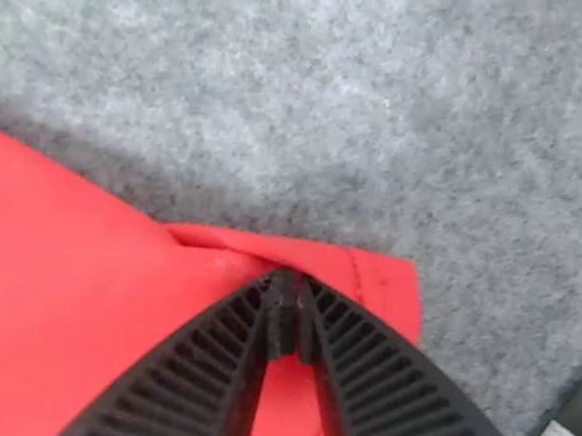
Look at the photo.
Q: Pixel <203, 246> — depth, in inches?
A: Roughly 5.1 in
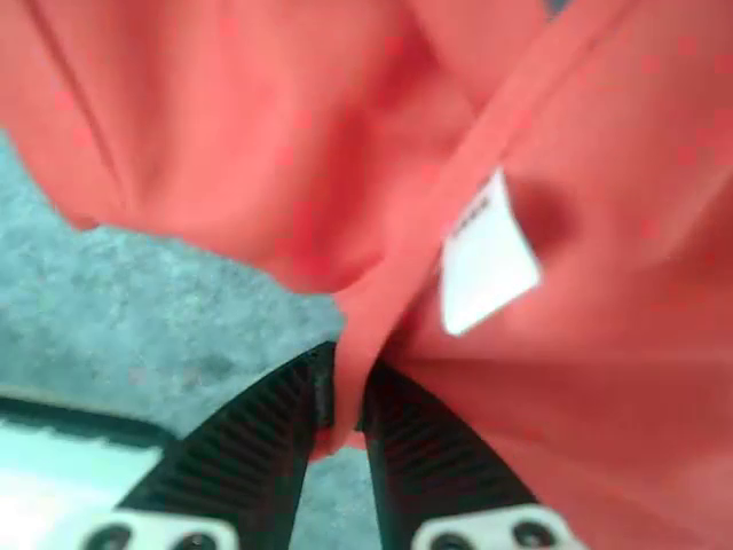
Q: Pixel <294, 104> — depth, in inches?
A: Roughly 3.2 in
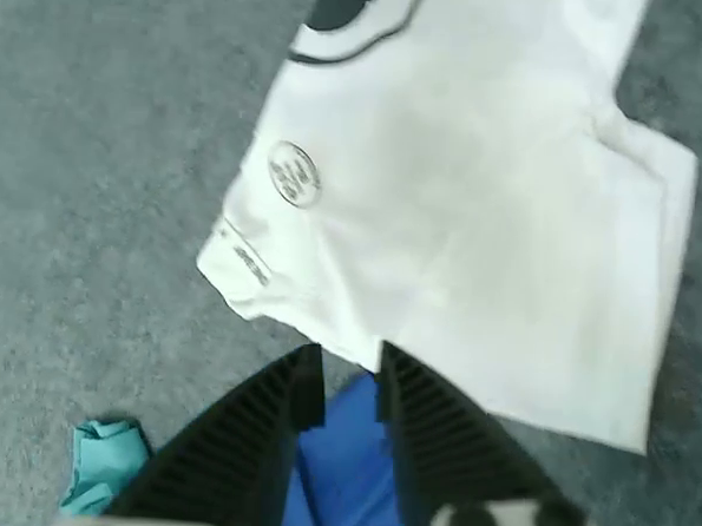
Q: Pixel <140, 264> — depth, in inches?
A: Roughly 12.7 in
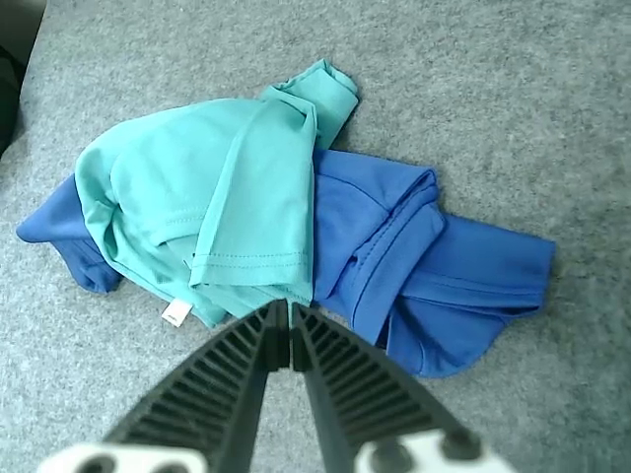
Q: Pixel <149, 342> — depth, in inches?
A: Roughly 12.5 in
